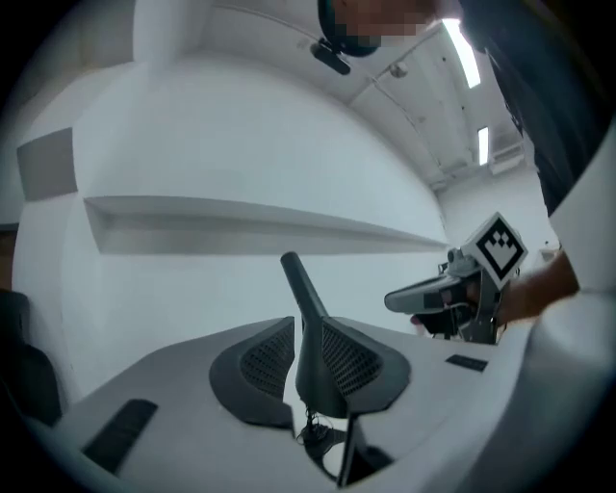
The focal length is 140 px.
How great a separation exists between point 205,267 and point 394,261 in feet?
4.436

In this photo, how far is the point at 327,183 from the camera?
28.00 inches

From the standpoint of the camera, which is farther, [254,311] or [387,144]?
[387,144]

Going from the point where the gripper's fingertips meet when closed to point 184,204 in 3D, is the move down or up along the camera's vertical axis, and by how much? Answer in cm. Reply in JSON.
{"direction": "up", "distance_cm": 19.3}

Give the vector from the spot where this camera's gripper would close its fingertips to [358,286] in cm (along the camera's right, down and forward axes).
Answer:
(30.2, 20.0, 74.9)

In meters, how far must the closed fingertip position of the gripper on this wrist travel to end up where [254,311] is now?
0.515

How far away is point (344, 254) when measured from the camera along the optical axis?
865mm

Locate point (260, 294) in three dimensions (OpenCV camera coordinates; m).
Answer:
(-0.197, 0.197, 0.557)

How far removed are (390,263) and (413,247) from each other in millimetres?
701

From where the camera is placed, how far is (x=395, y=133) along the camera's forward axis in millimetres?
1709

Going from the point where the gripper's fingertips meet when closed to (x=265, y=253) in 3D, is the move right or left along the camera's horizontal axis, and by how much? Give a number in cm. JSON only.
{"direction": "left", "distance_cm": 19.7}

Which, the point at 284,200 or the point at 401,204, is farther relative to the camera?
the point at 401,204

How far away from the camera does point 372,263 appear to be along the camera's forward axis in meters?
0.999

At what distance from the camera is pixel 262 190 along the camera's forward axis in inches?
19.79

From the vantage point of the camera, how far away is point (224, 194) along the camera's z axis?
0.425 m

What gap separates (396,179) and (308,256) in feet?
4.647

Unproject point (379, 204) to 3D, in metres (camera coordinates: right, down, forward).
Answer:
(0.513, -0.298, 0.968)

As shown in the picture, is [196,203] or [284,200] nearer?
[196,203]

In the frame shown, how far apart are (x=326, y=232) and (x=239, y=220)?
478 millimetres

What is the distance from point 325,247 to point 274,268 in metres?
0.316

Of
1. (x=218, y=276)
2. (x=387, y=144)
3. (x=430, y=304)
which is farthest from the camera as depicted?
(x=387, y=144)

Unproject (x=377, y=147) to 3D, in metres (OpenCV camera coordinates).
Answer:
(0.800, -1.138, 1.404)

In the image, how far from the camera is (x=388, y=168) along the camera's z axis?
1350 millimetres

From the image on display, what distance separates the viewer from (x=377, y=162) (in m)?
1.236

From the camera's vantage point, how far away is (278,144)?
0.607m

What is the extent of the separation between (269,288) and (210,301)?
239 mm

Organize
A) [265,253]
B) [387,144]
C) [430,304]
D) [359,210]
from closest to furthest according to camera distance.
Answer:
1. [430,304]
2. [265,253]
3. [359,210]
4. [387,144]
